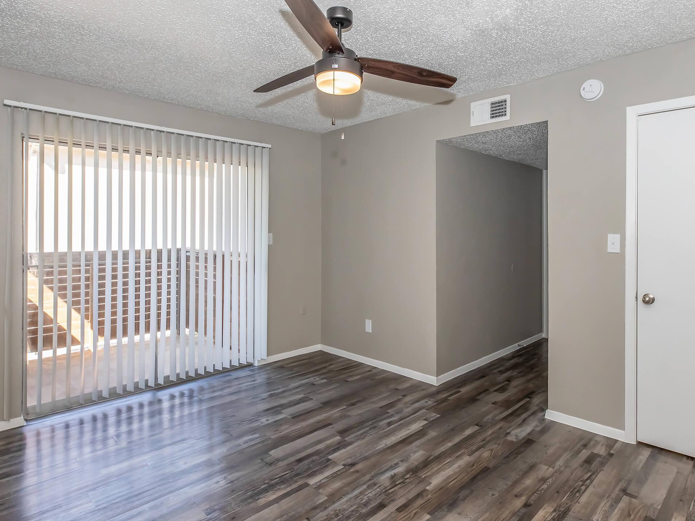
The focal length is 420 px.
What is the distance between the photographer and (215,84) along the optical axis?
337 centimetres

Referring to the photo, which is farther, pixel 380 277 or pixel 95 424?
pixel 380 277

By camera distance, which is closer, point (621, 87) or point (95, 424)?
point (621, 87)

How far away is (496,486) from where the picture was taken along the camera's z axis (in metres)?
2.27

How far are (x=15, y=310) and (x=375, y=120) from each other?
341 centimetres

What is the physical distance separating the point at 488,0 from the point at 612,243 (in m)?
1.75

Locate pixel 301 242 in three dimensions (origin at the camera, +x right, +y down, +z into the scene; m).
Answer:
(-0.52, -0.21, 4.90)

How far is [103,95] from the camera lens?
354 centimetres

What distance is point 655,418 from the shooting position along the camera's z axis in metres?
2.58

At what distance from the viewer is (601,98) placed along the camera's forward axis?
9.00 ft

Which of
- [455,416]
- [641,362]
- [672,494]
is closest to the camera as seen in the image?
[672,494]

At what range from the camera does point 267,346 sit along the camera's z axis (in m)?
4.60

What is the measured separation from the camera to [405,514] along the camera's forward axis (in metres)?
2.07

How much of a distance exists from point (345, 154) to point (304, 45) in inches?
81.8

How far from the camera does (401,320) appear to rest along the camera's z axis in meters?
4.17

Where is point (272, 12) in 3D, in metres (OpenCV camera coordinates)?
(-0.39, -1.32, 2.26)

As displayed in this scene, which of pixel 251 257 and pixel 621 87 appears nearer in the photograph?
pixel 621 87

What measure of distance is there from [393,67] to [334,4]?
0.44 metres

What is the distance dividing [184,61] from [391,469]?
297cm

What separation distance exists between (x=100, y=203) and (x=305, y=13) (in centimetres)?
262

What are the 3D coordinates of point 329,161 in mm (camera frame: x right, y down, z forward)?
(-190, -1157, 4900)

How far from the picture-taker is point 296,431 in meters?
3.00

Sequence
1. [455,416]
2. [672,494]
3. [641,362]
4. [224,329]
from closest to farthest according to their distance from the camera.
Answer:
[672,494] < [641,362] < [455,416] < [224,329]
